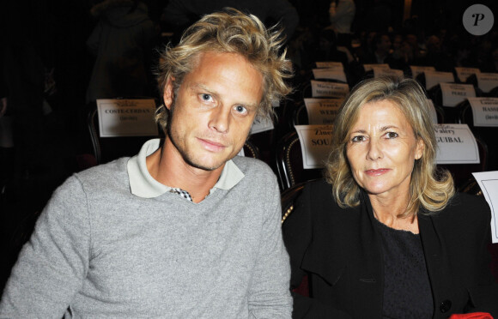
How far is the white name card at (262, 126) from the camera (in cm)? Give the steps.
Opposite edges: (250, 130), (273, 124)
Real span ≈ 15.0 cm
Span in pixels = √((273 − 250)² + (130 − 124)²) = 24 px
Focal length ≈ 440 px
Depth = focal length × real span / span in pixels = 440 × 15.0 / 24 = 275.0 cm
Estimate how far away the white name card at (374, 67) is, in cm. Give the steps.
Opposite edges: (363, 68), (389, 66)
Real span ≈ 33.2 cm
Span in pixels = √((389 − 363)² + (68 − 66)²) = 26 px
Depth = focal length × real span / span in pixels = 440 × 33.2 / 26 = 561.8 cm
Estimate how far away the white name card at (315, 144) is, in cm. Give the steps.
Opposite edges: (313, 124), (313, 169)
Real span ≈ 22.3 cm
Span in pixels = 169 − 124 = 45 px
Depth = focal length × real span / span in pixels = 440 × 22.3 / 45 = 218.0 cm
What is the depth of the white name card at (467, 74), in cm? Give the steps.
Opposite edges: (455, 72), (480, 72)
Real span ≈ 33.0 cm
Span in pixels = 480 − 455 = 25 px
Depth = focal length × real span / span in pixels = 440 × 33.0 / 25 = 580.8 cm
